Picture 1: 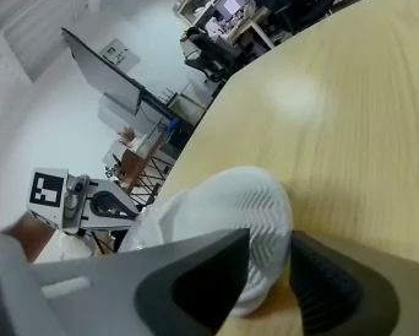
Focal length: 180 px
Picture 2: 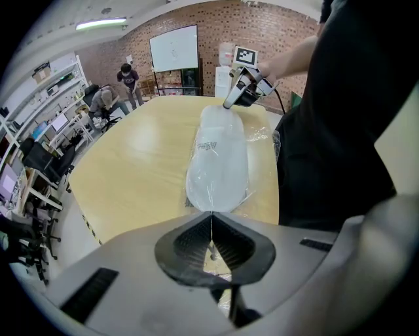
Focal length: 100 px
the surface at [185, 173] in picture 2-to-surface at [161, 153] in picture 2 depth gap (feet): 0.1
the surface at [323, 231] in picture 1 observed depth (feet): 0.4
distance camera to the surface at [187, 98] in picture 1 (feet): 9.8
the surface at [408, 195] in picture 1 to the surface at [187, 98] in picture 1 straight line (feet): 10.4
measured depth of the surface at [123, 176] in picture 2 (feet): 0.6
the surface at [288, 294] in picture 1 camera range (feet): 0.4
